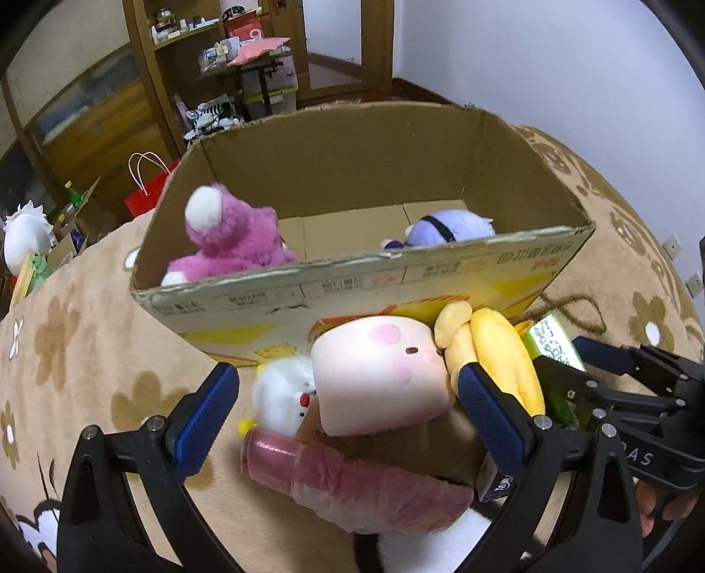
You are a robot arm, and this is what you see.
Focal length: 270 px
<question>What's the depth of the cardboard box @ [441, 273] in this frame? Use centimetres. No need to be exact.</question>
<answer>The depth is 11 cm.</answer>
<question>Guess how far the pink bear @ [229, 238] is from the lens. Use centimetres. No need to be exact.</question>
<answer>The camera is 11 cm from the pink bear @ [229, 238].</answer>
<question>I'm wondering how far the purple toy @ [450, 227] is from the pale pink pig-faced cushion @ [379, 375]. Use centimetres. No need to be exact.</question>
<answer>Approximately 11 cm.</answer>
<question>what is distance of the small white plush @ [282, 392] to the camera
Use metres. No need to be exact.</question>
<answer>Depth: 0.14 m.</answer>
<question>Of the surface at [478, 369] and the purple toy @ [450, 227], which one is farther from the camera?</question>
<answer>Looks like the purple toy @ [450, 227].</answer>
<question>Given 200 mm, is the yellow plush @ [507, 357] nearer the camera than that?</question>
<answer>Yes</answer>
